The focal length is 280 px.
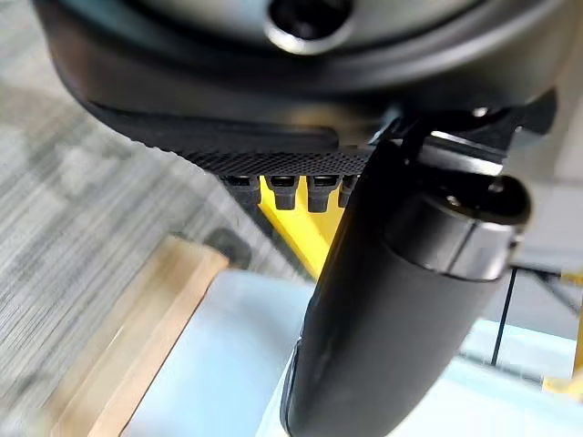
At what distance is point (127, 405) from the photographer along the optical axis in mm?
532

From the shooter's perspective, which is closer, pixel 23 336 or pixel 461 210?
pixel 461 210

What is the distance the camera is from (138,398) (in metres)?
0.54

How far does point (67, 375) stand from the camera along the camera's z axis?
1.889ft

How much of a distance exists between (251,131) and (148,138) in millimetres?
26

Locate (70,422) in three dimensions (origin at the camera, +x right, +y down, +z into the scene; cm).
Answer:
(-43.9, 36.5, 51.1)

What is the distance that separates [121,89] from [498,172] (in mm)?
79

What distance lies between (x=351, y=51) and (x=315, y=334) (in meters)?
0.08

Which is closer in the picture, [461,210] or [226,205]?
[461,210]

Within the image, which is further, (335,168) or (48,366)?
(48,366)

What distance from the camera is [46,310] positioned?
53.8cm

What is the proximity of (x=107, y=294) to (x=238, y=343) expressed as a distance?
0.34m

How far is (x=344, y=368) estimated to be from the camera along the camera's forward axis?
8.3 cm

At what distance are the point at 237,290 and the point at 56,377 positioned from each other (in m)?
0.41

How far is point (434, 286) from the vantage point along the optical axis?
0.06m

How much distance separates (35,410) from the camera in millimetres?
543

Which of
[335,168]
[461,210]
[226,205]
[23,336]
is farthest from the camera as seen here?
[226,205]

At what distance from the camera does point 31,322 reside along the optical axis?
520mm

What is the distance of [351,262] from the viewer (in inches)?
2.88

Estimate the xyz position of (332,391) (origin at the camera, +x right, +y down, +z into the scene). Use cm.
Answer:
(0.9, 5.2, 8.8)

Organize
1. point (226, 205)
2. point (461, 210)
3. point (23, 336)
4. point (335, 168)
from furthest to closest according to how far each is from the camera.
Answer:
point (226, 205) > point (23, 336) > point (335, 168) > point (461, 210)

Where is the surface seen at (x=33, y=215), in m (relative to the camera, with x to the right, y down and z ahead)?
(-0.496, -0.025, 0.503)
